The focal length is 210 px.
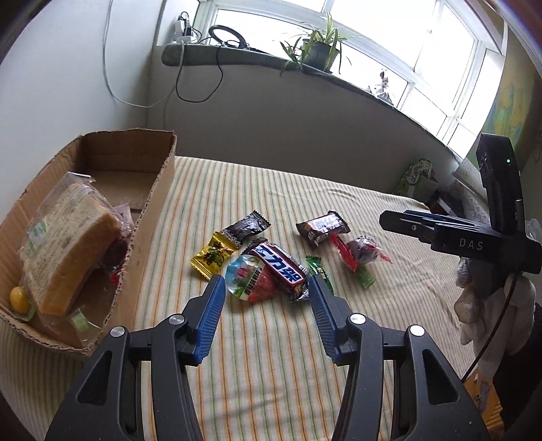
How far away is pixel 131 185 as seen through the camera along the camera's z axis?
22.6 centimetres

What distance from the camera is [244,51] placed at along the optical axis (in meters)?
0.46

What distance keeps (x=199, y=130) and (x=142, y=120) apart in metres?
0.20

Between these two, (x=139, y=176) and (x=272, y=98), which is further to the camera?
(x=272, y=98)

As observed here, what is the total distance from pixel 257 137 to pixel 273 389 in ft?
2.24

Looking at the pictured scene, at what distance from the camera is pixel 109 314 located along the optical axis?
80 mm

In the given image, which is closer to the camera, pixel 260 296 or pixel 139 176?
pixel 260 296

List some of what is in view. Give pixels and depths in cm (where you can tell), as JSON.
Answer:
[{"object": "yellow candy", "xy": [212, 255], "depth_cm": 18.9}, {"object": "yellow ball-shaped sweet", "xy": [17, 295]}, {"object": "round jelly pack", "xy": [247, 281], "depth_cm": 17.1}, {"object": "striped cloth", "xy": [271, 362], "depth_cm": 14.0}, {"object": "small green candy", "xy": [318, 271]}, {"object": "cardboard box", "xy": [148, 210], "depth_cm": 14.7}]

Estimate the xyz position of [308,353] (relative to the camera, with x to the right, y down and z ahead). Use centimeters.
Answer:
(3.5, 10.9, 15.1)

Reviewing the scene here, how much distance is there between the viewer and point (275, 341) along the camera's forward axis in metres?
0.15

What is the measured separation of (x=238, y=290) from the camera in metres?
0.17

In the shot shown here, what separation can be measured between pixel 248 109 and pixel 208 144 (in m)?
0.18

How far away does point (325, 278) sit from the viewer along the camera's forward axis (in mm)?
207

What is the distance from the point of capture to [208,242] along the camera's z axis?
0.21 metres

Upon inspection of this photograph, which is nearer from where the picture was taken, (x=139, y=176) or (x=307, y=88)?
(x=139, y=176)

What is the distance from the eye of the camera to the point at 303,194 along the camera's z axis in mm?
313

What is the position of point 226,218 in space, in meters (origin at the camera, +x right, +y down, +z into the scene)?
(-0.047, -0.008, 0.237)

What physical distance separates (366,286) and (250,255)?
14.5 cm
